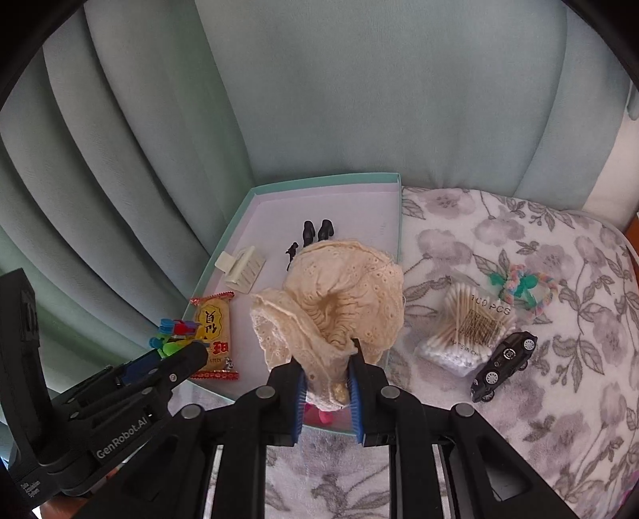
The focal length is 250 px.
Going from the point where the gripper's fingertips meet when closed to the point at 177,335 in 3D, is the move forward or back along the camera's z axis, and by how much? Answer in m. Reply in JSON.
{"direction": "forward", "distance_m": 0.025}

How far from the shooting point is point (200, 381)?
228mm

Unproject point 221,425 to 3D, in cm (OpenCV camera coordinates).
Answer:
(-3.4, 4.8, 6.6)

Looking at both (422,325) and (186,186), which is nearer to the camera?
(422,325)

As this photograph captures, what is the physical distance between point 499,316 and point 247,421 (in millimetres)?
192

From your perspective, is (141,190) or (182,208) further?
(182,208)

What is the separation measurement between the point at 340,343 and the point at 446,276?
6.53 inches

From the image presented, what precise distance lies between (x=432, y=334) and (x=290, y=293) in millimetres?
127

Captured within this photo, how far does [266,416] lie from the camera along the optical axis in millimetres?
71

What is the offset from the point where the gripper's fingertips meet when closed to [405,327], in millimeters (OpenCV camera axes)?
(73, 6, 83)

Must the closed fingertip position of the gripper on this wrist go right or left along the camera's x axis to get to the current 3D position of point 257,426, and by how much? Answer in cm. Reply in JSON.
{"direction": "left", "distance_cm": 2.1}

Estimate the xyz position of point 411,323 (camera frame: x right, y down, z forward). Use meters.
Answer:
(0.080, 0.039, 0.213)

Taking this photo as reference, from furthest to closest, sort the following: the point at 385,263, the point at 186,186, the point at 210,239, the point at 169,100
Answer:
1. the point at 210,239
2. the point at 186,186
3. the point at 169,100
4. the point at 385,263

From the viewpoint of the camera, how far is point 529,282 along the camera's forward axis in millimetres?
175

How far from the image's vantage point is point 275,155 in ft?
1.038

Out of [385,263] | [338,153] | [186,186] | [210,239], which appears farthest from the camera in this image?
[210,239]

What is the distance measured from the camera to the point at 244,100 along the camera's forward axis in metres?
0.235

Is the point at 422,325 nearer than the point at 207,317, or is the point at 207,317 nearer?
the point at 422,325

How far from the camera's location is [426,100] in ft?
0.617

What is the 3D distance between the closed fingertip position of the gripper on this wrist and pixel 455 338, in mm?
106

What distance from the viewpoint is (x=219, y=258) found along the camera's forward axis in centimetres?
28.3

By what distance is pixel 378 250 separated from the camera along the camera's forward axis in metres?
0.129

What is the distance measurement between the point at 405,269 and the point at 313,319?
0.159 m

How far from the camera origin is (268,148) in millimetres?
307

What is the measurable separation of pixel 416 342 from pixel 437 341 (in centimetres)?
3.1

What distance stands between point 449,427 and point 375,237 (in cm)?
23.3

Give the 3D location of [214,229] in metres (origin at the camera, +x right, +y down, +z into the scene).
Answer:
(-0.160, -0.075, 0.324)
